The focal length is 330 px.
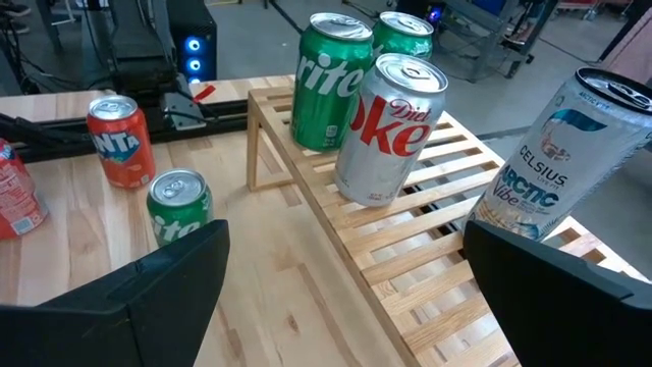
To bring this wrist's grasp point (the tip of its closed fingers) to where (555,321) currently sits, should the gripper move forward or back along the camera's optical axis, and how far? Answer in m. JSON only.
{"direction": "back", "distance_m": 0.038}

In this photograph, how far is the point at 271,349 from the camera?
0.360 m

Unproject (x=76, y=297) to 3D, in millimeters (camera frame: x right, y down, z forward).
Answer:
(-45, 21, 60)

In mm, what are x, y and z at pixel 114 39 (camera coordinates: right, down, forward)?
(-288, -194, 451)

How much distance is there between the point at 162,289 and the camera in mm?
69

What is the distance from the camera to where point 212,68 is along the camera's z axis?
193.8cm

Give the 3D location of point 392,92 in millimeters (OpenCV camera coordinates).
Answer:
(47, -60, 226)

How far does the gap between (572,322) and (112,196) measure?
0.529m

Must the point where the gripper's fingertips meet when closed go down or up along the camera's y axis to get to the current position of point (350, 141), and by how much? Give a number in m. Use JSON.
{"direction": "up", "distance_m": 0.050}

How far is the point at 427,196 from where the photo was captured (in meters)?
0.329

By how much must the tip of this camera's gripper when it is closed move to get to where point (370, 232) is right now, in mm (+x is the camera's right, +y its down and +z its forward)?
(31, 29, 190)

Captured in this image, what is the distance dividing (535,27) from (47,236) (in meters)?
3.877

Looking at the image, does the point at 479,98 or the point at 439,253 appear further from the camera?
the point at 479,98

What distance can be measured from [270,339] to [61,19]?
2832 millimetres

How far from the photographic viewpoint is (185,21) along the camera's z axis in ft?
5.678

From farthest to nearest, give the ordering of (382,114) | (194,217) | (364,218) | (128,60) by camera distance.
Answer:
1. (128,60)
2. (194,217)
3. (364,218)
4. (382,114)

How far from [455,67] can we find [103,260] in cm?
343.4

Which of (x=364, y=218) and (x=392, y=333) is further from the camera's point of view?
(x=364, y=218)

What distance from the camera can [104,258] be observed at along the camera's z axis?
0.398 m

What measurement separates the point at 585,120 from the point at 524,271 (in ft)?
0.536

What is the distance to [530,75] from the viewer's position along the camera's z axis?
135.52 inches

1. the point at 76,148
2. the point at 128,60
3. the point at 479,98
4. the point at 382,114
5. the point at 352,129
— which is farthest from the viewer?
the point at 479,98

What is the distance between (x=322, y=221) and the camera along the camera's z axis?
0.300 m

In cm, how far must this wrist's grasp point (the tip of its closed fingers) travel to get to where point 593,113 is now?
17.4

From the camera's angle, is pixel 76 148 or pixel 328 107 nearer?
pixel 328 107

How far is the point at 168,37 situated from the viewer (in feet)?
4.646

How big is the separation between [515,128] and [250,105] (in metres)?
2.670
